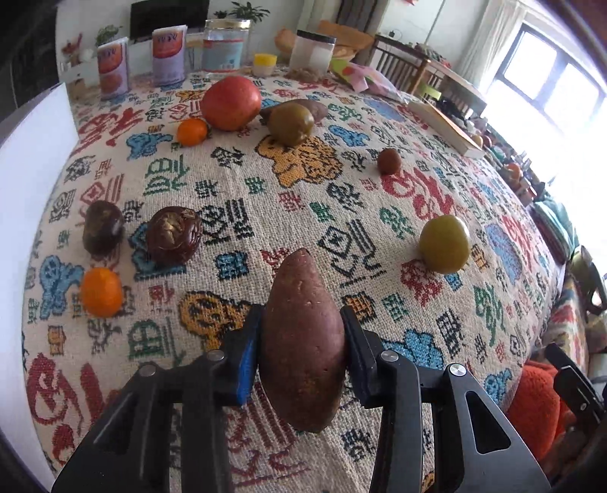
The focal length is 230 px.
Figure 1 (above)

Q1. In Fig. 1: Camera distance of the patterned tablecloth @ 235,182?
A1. 0.195 m

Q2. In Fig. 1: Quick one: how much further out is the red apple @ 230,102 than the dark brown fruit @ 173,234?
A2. 0.066 m

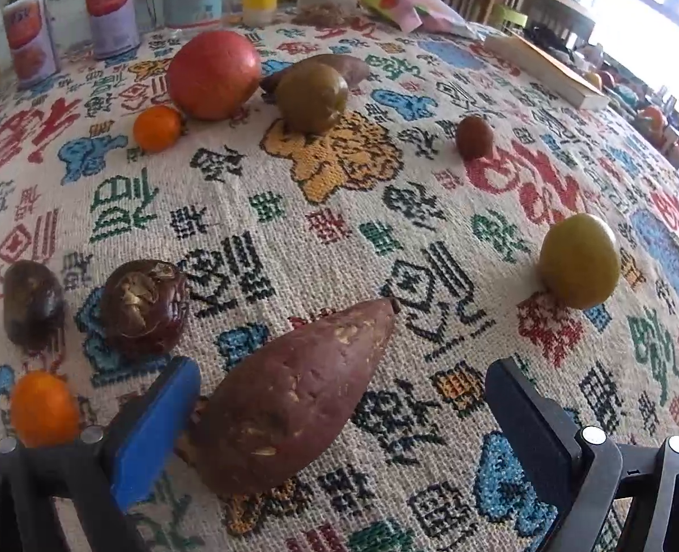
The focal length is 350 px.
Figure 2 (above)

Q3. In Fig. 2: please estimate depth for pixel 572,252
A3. 0.151 m

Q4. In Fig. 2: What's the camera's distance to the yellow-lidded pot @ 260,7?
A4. 0.343 m

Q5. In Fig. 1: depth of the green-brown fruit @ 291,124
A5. 0.216 m

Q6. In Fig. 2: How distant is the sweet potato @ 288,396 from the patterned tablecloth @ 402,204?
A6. 0.140 m

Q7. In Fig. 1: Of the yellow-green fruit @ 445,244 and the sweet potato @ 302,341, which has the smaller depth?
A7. The sweet potato

